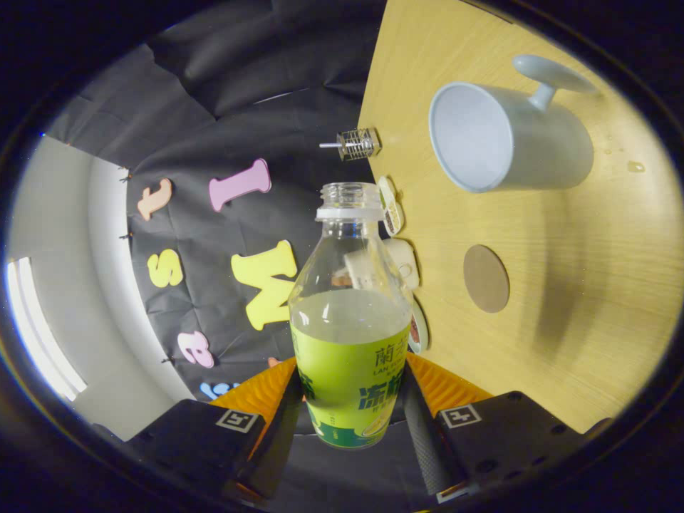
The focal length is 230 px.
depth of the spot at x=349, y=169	28.8 in
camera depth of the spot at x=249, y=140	28.4 in
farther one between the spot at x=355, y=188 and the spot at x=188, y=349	the spot at x=188, y=349
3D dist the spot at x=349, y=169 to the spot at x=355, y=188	27.8 in
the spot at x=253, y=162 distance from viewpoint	29.0 in
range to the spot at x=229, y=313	32.7 in
